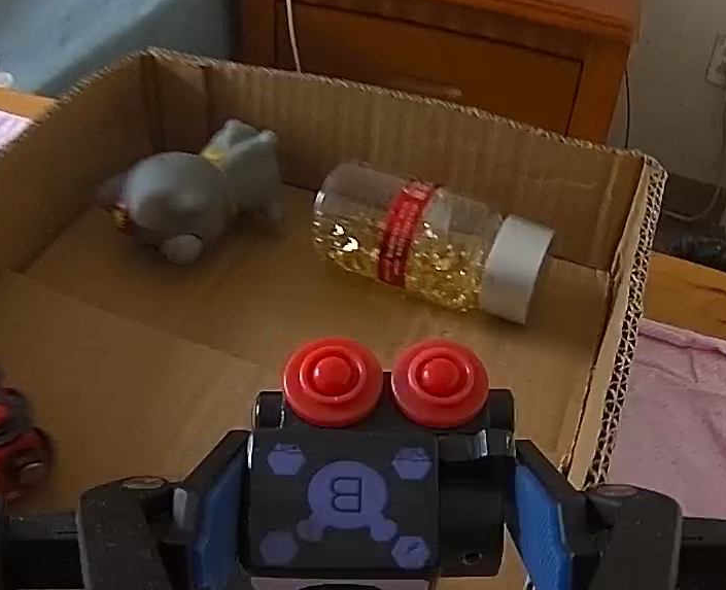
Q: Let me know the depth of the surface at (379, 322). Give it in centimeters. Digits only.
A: 30.6
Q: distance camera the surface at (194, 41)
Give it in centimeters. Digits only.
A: 87.0
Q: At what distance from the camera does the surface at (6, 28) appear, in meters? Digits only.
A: 0.725
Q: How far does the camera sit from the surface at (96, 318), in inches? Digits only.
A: 11.7
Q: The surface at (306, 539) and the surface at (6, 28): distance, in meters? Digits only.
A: 0.783
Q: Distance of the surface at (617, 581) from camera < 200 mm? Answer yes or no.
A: Yes.
